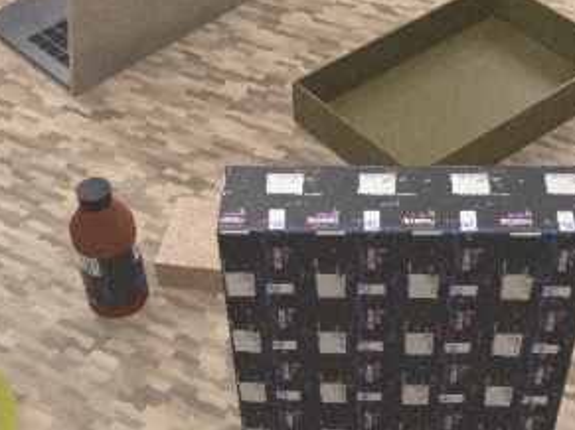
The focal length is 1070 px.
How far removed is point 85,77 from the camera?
120.3 cm

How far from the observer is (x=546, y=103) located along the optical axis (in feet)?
3.609

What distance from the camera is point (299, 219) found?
624mm

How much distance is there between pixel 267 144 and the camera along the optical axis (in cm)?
114.3

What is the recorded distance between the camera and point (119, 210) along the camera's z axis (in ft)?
3.013

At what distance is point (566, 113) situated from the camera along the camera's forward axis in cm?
113.7
